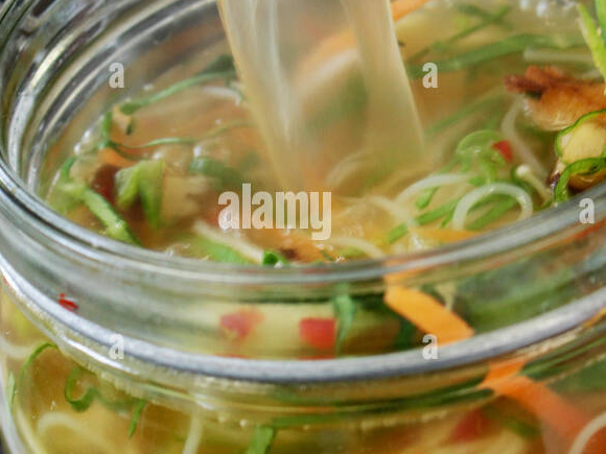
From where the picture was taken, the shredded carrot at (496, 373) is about 34.9 cm away.
